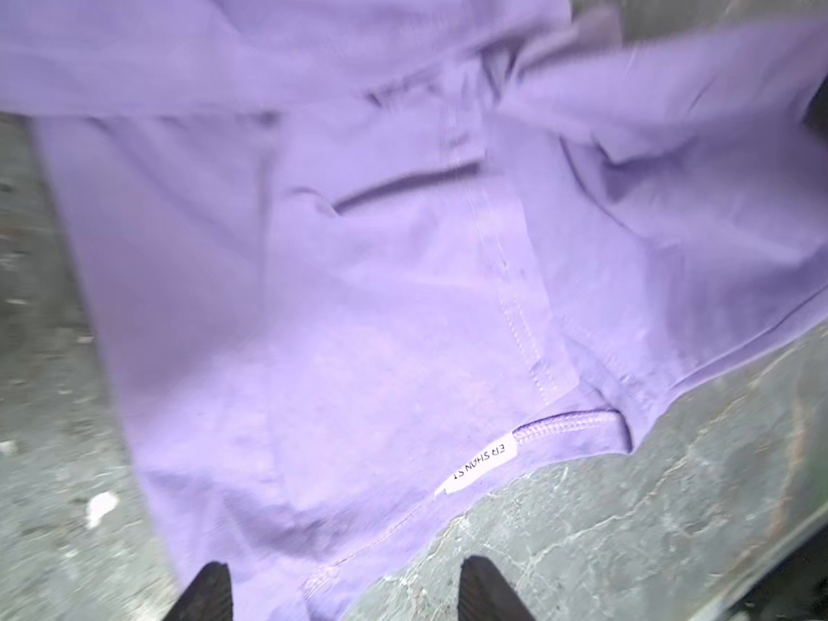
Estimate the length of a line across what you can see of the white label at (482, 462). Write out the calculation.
True span ≈ 4.4 cm
Edges: (435, 491), (516, 442)
Apparent span = sqrt((516 - 435)^2 + (491 - 442)^2) = 95 px
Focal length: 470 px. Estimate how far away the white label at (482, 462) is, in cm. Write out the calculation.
Distance from the camera = focal length * true span / apparent span = 470 * 4.4 / 95 = 21.8 cm
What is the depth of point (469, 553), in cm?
21.7
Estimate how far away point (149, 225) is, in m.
0.177
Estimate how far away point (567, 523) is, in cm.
23.1
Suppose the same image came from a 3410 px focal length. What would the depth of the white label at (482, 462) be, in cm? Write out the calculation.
Distance from the camera = focal length * true span / apparent span = 3410 * 4.4 / 95 = 157.9 cm
